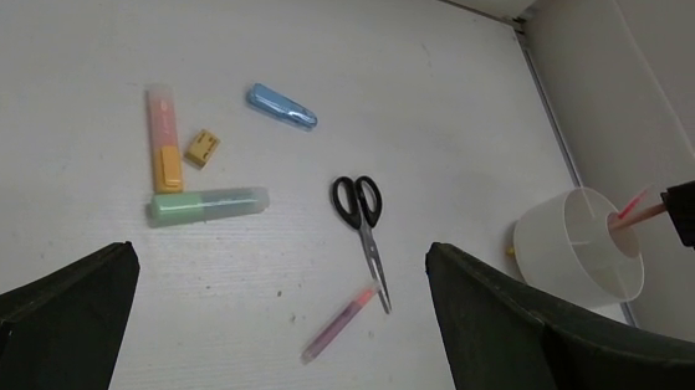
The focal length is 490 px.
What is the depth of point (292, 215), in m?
0.507
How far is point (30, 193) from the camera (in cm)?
39.4
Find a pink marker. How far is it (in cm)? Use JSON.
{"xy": [328, 334], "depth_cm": 46.8}
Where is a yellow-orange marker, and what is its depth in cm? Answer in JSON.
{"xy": [168, 180], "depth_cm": 44.0}
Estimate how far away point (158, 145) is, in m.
0.456
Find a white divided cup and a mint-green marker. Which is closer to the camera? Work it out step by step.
White divided cup: at (568, 255), depth ≈ 55.9 cm
Mint-green marker: at (185, 208), depth ≈ 43.7 cm
Compare the depths: 43.7 < 55.9
Answer: mint-green marker
